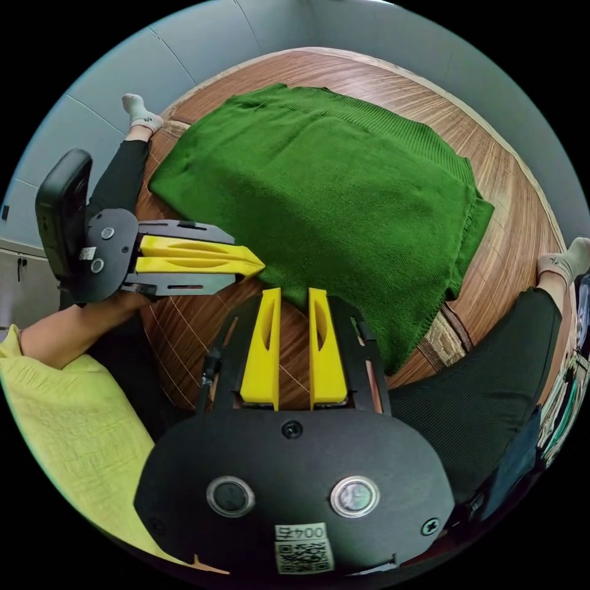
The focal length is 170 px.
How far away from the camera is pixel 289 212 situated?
6.63 inches

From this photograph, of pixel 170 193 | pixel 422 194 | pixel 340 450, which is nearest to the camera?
pixel 340 450

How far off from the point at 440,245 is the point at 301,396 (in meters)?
0.23

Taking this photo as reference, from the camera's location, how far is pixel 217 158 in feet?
0.64

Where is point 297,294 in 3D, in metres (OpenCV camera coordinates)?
(0.001, -0.005, 0.171)

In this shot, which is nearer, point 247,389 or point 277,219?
point 247,389

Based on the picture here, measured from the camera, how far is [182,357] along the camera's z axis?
21.8 cm

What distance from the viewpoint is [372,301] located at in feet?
0.52

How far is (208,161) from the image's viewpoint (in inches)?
7.79

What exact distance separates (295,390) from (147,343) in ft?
0.91

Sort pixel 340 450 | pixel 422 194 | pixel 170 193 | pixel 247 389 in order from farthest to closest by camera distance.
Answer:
pixel 170 193, pixel 422 194, pixel 247 389, pixel 340 450

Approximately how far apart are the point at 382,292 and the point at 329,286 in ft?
0.18

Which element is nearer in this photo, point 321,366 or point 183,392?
point 321,366

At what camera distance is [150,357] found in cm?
23.4

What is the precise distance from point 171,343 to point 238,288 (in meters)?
0.15

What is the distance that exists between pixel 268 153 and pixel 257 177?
50 mm

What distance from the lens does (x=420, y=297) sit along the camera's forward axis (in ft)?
0.49

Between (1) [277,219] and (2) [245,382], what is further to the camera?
(1) [277,219]

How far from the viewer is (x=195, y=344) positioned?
21.0cm

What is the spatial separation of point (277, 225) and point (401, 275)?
13.8cm

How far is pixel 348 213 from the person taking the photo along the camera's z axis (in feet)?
0.55

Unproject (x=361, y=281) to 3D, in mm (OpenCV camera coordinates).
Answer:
(62, -17, 158)

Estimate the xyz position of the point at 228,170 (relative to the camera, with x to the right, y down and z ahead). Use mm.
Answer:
(-95, -180, 190)
